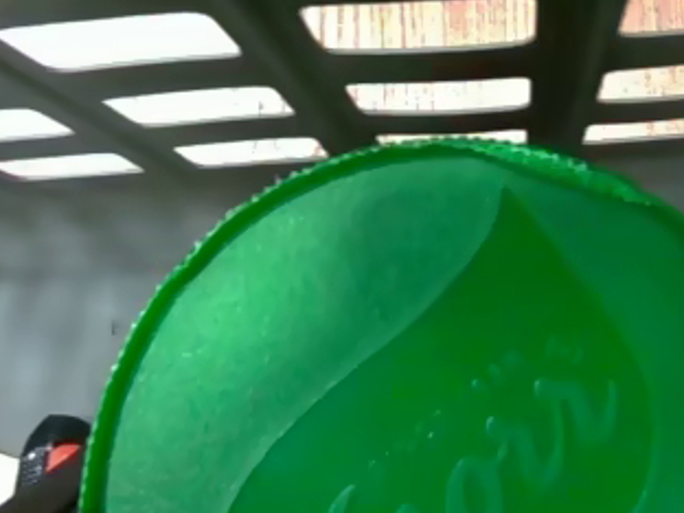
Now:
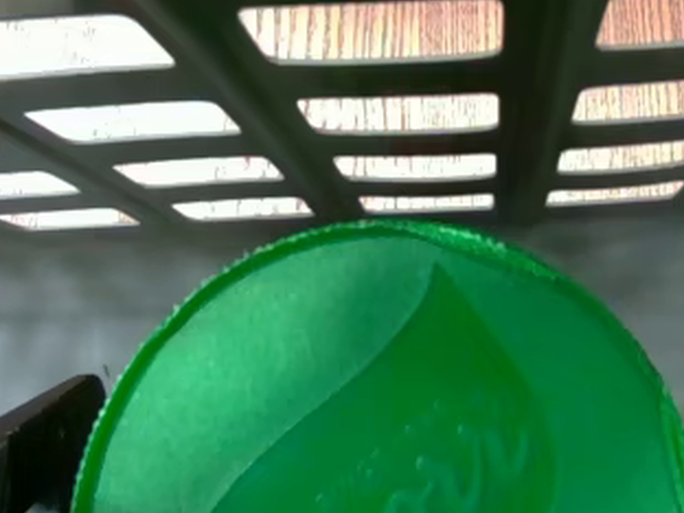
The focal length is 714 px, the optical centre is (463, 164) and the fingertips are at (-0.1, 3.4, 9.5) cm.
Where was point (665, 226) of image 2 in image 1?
out of view
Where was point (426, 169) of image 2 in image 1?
[451, 100]
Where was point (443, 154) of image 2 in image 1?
[471, 78]
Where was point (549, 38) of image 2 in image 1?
out of view
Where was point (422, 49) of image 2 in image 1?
out of view
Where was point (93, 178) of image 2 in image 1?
[84, 116]
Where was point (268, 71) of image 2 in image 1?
out of view
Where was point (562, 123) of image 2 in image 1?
[607, 37]
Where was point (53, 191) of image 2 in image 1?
[45, 133]
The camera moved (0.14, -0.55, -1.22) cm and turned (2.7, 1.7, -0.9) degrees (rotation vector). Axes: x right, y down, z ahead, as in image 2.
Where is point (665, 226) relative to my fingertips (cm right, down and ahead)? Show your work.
Same point in image 1: out of view, so can't triangulate
Depth: about 15.7 cm
Right of the camera = (x - centre x) * depth / focal length = (665 - 463) * 15.7 / 714 = 4.4 cm
Down from the camera = (y - centre y) * depth / focal length = (226 - 164) * 15.7 / 714 = 1.4 cm
From the fingertips = (right, down, depth) - fingertips = (4.4, 1.4, 15.7) - (-0.1, 3.4, 9.5) = (4.5, -2.0, 6.2) cm
Between the fingers? no
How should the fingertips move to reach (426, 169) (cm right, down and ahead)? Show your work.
Same point in image 1: (451, 100)
Lens distortion: small
With the camera's turn undone = (451, 100) rotated by (-2.7, -1.7, 0.9) degrees = (431, 133)
Parallax in y = 133 - 169 = -36 px
Pixels from centre = 133 - 164 = -31 px
Depth = (focal length * move down - pixels from centre * move ahead) / parallax = (714 * (-0.55) - (-31) * (-1.22)) / (-36) = (-392.7 - 37.82) / (-36) = -430.52 / (-36) = 12.0 cm
Right of the camera = (x - centre x) * depth / focal length = (426 - 463) * 12.0 / 714 = -0.6 cm
Down from the camera = (y - centre y) * depth / focal length = (169 - 164) * 12.0 / 714 = 0.1 cm
From the fingertips = (right, down, depth) - fingertips = (-0.6, 0.1, 12.0) - (-0.1, 3.4, 9.5) = (-0.5, -3.3, 2.5) cm
Between the fingers? no
